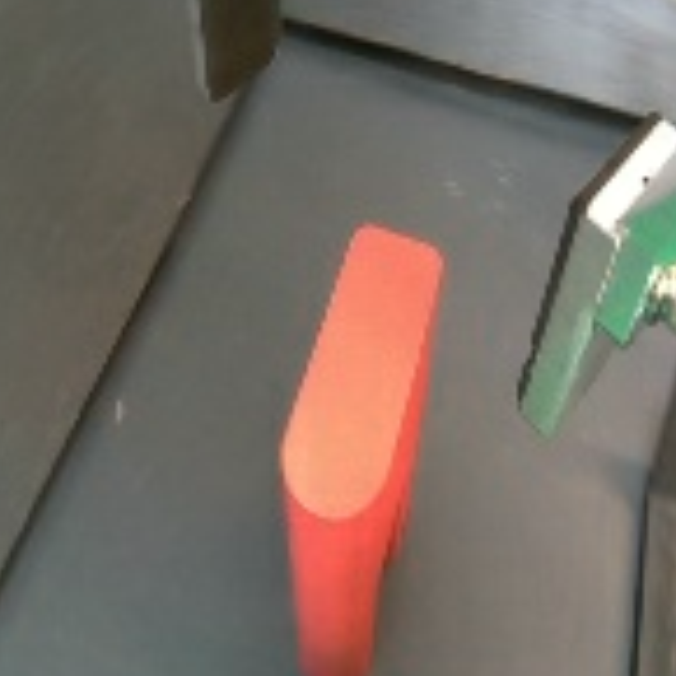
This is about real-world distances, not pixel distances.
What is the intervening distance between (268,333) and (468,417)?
85mm

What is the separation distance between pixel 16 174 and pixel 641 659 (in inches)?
9.89

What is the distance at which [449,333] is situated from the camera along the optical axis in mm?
301

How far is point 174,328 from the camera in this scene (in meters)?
0.302

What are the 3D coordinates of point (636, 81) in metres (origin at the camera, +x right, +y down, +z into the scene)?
(0.140, -0.090, 0.344)

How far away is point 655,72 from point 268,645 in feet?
0.857

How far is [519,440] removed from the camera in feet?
0.916

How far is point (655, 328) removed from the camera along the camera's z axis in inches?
11.96

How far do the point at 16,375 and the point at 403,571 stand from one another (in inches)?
5.78

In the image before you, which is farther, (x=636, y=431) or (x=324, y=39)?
(x=324, y=39)

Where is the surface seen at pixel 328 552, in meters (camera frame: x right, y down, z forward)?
(-0.002, 0.037, 0.167)

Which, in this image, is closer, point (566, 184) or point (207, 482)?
point (207, 482)

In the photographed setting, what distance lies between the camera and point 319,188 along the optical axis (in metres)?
0.338

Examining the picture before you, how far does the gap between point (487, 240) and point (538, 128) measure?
6.3 centimetres

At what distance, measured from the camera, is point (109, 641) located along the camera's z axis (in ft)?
0.800

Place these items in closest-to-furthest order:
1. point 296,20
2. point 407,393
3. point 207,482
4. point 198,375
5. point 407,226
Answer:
point 407,393 < point 207,482 < point 198,375 < point 407,226 < point 296,20

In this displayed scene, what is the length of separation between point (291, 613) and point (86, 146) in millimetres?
159

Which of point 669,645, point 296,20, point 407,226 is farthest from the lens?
point 296,20

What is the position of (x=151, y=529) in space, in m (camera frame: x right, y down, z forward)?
(-0.067, 0.052, 0.262)

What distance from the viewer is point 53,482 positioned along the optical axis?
10.62 inches

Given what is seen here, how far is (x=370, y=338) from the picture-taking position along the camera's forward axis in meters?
0.176

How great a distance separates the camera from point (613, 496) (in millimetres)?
268

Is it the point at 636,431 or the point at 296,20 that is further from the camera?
the point at 296,20
